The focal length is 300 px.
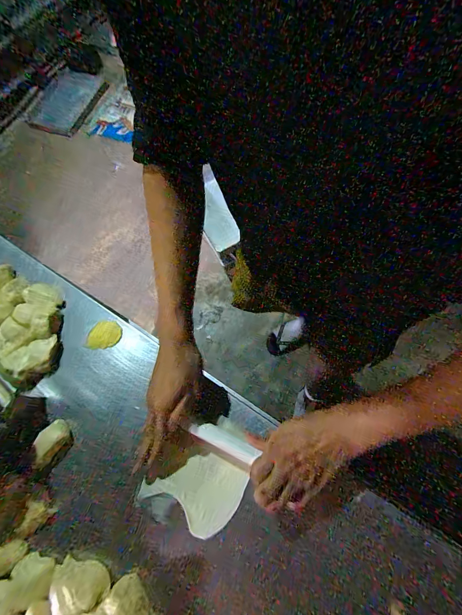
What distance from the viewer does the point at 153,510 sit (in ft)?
1.314

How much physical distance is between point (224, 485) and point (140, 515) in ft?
0.385

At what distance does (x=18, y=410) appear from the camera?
452 millimetres

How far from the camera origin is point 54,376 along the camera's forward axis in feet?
1.605

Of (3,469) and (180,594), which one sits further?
(3,469)

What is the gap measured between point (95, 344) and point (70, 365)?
56 millimetres

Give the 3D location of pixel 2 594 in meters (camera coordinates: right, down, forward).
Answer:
(-0.284, 0.357, 0.378)

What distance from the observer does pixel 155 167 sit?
38.1cm

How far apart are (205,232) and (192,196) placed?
5.2cm

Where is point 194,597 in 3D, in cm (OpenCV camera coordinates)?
(-4.3, 34.0, 35.3)

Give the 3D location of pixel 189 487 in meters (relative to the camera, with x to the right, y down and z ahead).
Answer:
(-0.055, 0.242, 0.405)

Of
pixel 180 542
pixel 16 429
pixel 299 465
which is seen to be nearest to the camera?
pixel 299 465

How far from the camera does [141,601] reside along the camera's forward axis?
1.159 feet

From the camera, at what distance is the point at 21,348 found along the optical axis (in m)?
0.490

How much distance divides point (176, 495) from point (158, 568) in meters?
0.077

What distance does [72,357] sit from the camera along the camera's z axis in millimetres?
503

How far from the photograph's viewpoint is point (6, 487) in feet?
1.349

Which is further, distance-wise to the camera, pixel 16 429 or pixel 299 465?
pixel 16 429

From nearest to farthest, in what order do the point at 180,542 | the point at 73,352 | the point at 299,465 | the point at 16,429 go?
the point at 299,465, the point at 180,542, the point at 16,429, the point at 73,352

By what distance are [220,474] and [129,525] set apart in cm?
13.3

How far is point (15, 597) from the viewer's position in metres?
0.378

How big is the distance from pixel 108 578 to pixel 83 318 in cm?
36.5

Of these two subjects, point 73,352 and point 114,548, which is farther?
point 73,352
